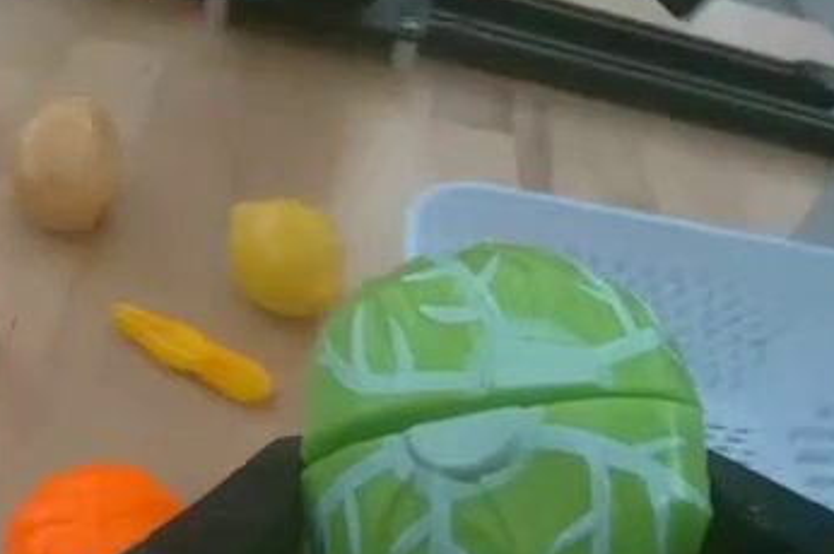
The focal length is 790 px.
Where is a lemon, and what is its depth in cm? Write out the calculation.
Location: (285, 246)
Opposite edges: (286, 201), (286, 314)
Size in the image = 314 - 201 = 113 px
Real size ≈ 4.4 cm
Depth = focal length * real size / size in the image = 790 * 4.4 / 113 = 30.8 cm
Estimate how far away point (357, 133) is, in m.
0.405
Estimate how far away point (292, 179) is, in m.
0.373
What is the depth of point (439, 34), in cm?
45.7
